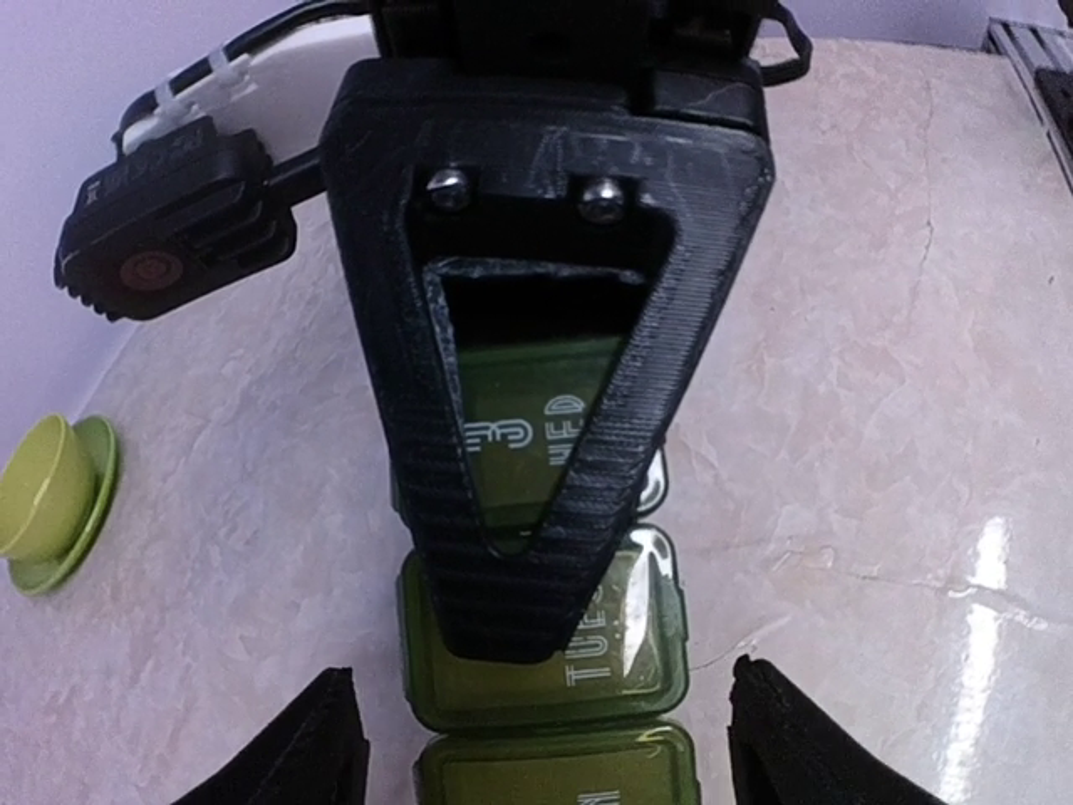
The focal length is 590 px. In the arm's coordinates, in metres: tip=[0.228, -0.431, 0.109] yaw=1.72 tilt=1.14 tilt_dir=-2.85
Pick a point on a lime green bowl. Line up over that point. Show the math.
Lime green bowl: at (51, 478)
Where the gripper would land: (545, 696)
Gap right in the image ≈ -0.333 m
Gap up in the image ≈ 0.123 m
Image right, in the arm's axes = (cos(yaw), sin(yaw)) = (cos(1.72), sin(1.72)) = (-0.149, 0.989)
Image up, in the arm's axes = (-sin(yaw), cos(yaw)) = (-0.989, -0.149)
Move = gap right · image right + gap up · image up = -0.333 · (-0.149, 0.989) + 0.123 · (-0.989, -0.149) = (-0.072, -0.348) m
Goal = tip + move = (0.228, -0.431) + (-0.072, -0.348) = (0.156, -0.779) m
Distance to move = √((-0.072)² + (-0.348)²) = 0.355 m
Lined up to begin with (within 0.02 m)? 0.355 ≥ 0.02, so no
